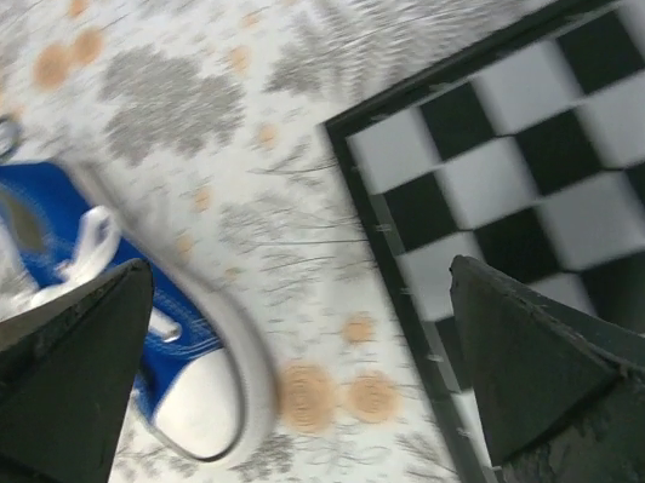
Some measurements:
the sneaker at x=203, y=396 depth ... 29.2 cm
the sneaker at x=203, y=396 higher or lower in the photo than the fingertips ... lower
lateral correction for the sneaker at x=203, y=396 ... left 5.5 cm
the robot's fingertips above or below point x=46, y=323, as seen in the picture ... above
